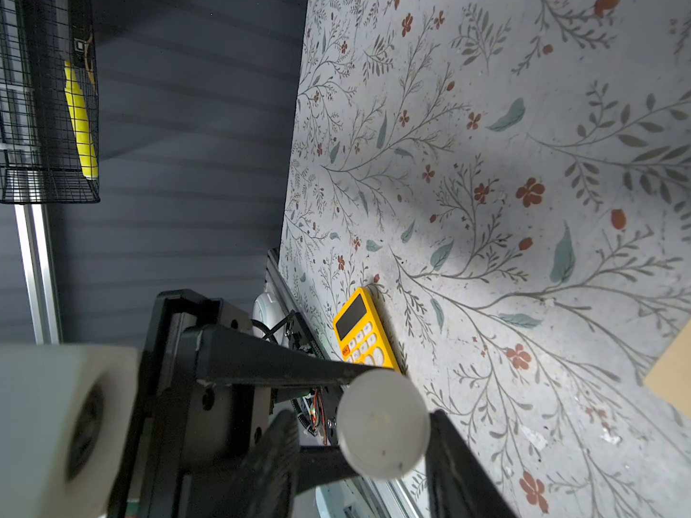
I'd like the distance from the camera to the spot at x=612, y=224.
(A) 6.0 inches
(B) 10.7 inches
(C) 3.4 inches
(A)
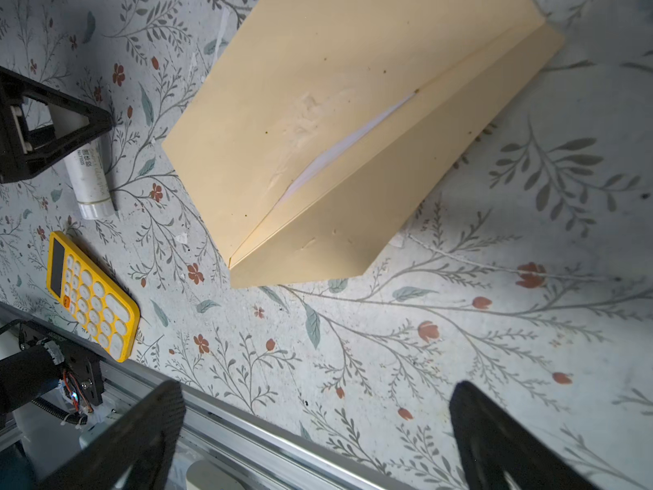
I'd like the distance from the camera to the spot at x=432, y=317.
(A) 10.2 inches
(B) 3.8 inches
(C) 2.3 inches
(D) 6.2 inches
(D)
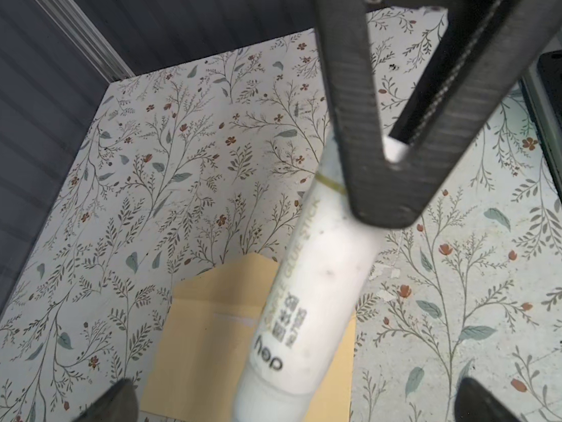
I'd like the distance from the camera to the spot at x=115, y=104.
(A) 5.8 inches
(B) 56.9 inches
(C) 26.6 inches
(D) 12.4 inches
(C)
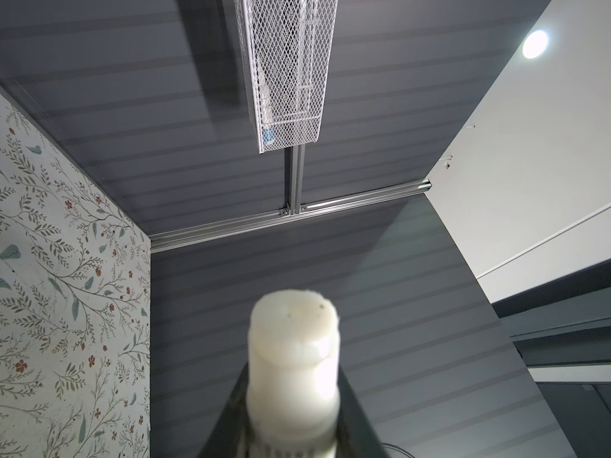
I'd like the distance from the camera to the spot at x=401, y=191.
(A) 9.1 inches
(B) 18.0 inches
(C) 35.6 inches
(C)
